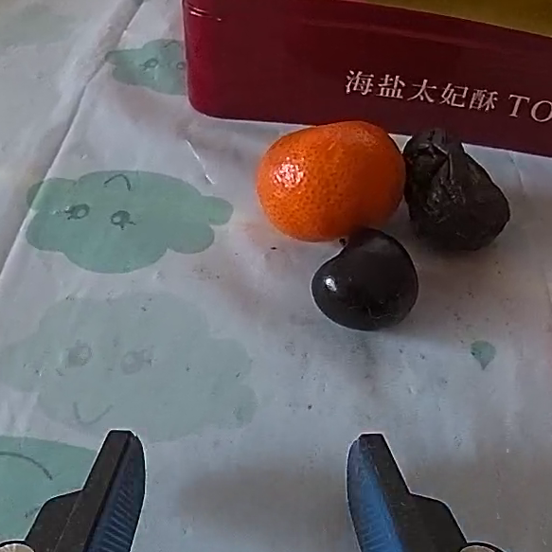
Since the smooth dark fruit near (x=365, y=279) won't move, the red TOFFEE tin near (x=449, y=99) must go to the left in the image to meet it.
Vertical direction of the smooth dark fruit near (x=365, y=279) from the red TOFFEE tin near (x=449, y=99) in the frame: down
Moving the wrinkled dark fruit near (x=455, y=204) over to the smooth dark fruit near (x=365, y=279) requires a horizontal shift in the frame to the left.
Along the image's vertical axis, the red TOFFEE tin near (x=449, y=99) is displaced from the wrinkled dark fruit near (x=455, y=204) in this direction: up.
